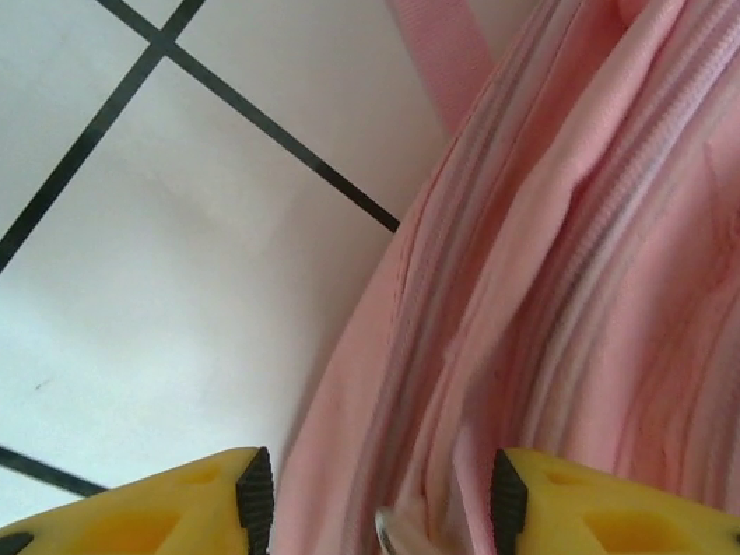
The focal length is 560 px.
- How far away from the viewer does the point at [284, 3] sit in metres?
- Approximately 0.145 metres
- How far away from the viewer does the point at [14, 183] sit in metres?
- Approximately 0.122 metres
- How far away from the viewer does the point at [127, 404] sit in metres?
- Approximately 0.137 metres
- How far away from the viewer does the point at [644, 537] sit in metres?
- Approximately 0.071 metres
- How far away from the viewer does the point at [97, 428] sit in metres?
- Approximately 0.134 metres
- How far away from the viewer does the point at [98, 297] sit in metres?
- Approximately 0.132 metres
